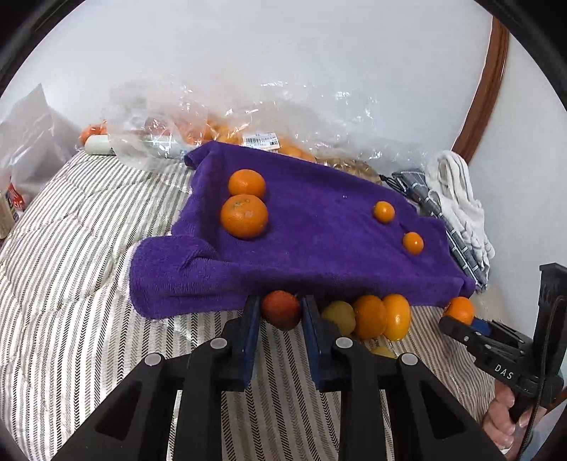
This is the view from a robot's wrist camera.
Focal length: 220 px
Say the depth of the spot at pixel (371, 272). (in m)
0.214 metres

Say the depth of the spot at pixel (454, 253). (in m)
0.328 metres

Say the depth of the spot at pixel (447, 183). (in m)
0.381 metres

Say the depth of the spot at pixel (248, 373). (in m)
0.069 metres

Say the depth of the spot at pixel (259, 107). (in m)
0.304 metres

Say the depth of the spot at pixel (160, 187). (in m)
0.216 metres

How much distance separates the camera from the spot at pixel (434, 296) in m?
0.203 metres

Tell me the distance between the spot at pixel (454, 253) and the spot at pixel (434, 296). (in m)
0.210 metres

